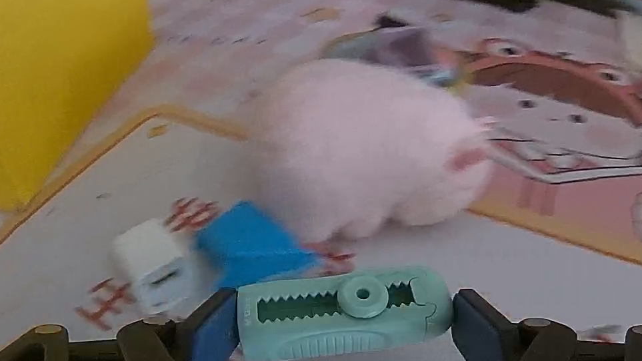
To reach where the mint-green correction tape dispenser sits, must the pink plush toy move closer to the camera or farther from the camera?
Options: farther | closer
Answer: closer
In the image, should the mint-green correction tape dispenser move up or down to reach the pink plush toy?
Options: down | up
Answer: up
Compared with 200mm, is the pink plush toy narrower?
Options: No | Yes
Answer: Yes
